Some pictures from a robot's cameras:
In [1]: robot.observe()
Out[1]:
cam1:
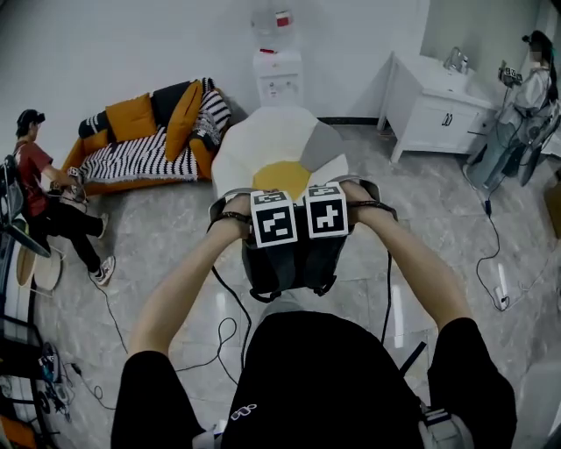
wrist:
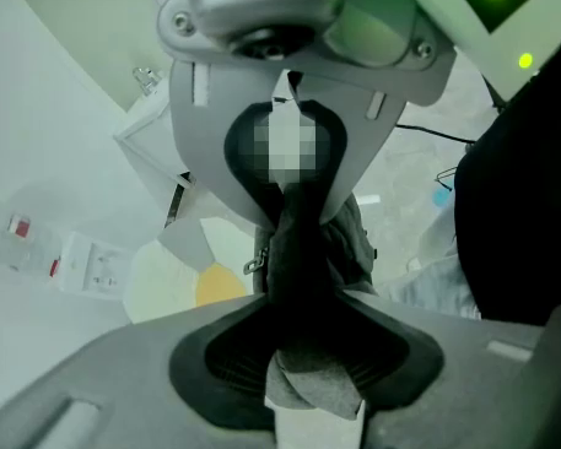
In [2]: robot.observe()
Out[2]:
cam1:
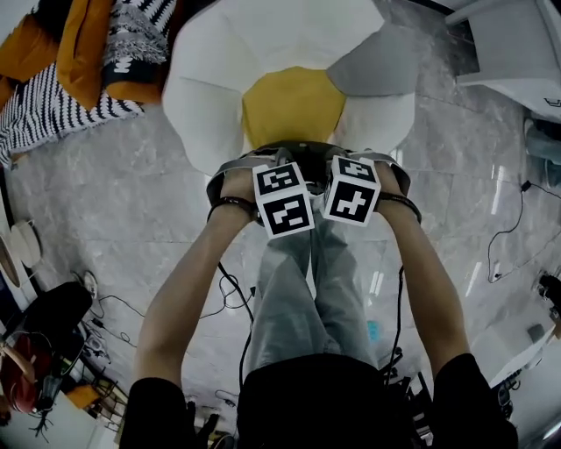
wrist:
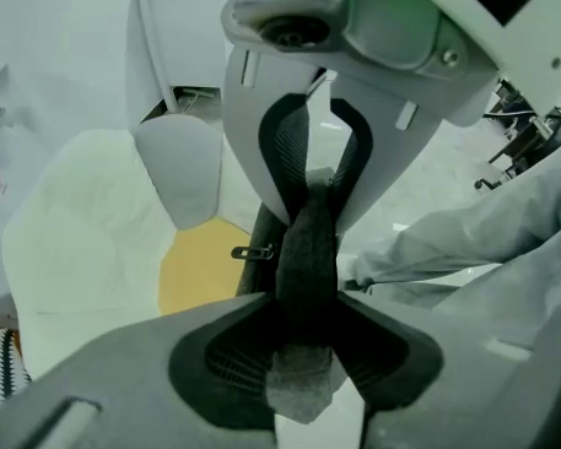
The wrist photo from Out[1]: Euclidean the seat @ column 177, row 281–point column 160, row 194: 91 cm
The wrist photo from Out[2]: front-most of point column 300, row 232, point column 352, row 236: point column 300, row 232
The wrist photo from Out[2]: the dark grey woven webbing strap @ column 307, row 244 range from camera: 9 cm
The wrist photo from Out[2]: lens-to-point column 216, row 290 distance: 52 cm
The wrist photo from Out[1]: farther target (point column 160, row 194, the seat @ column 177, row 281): point column 160, row 194
